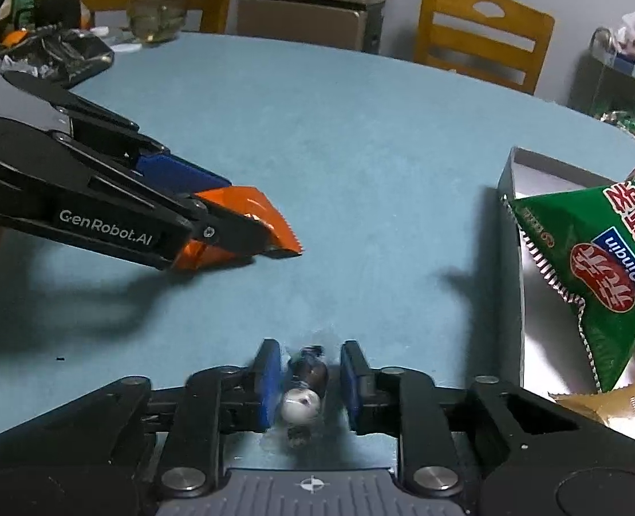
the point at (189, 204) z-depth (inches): 6.6
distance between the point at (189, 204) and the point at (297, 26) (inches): 45.2
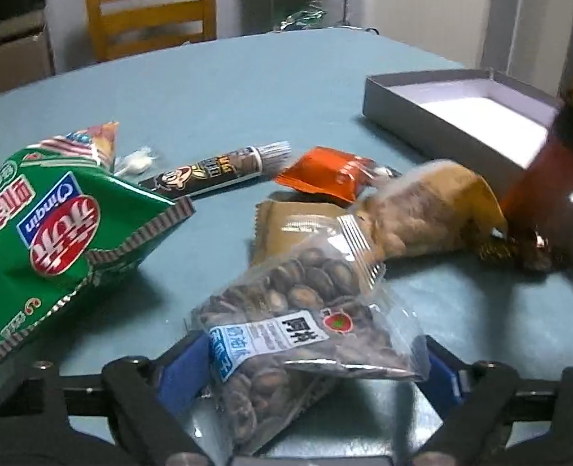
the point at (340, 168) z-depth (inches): 11.1
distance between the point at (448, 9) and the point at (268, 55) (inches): 83.4
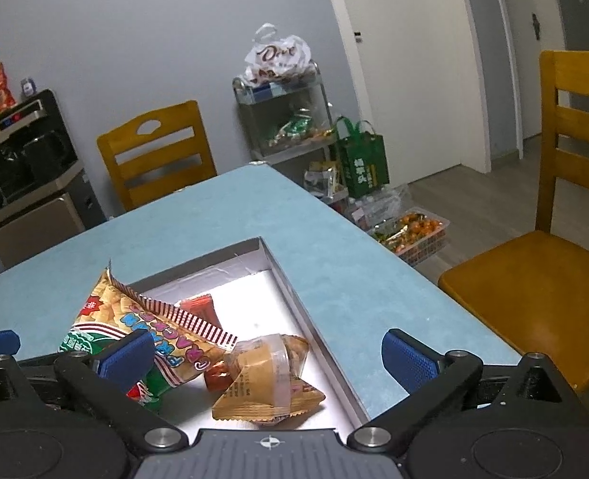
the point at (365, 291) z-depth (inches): 11.6
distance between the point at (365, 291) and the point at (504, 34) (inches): 97.6
